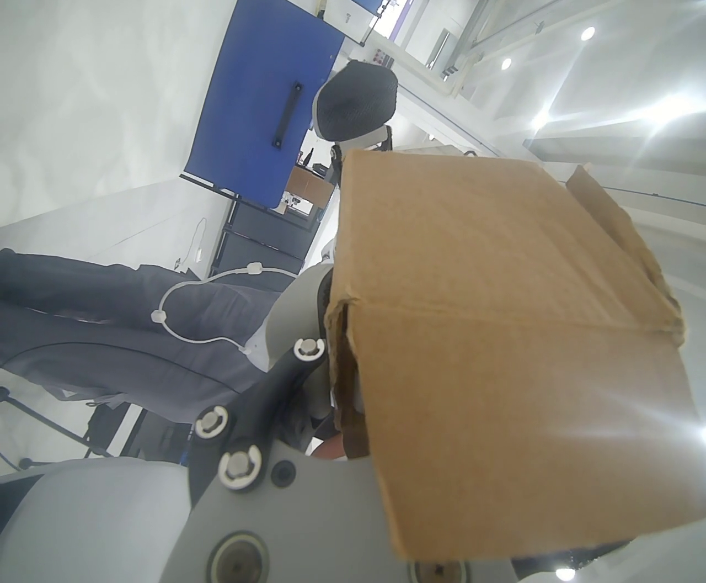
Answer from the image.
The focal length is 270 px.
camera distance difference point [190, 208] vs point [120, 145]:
2.351 meters
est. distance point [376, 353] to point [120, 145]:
0.391 meters
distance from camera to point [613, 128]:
3.298 meters
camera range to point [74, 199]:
0.246 meters
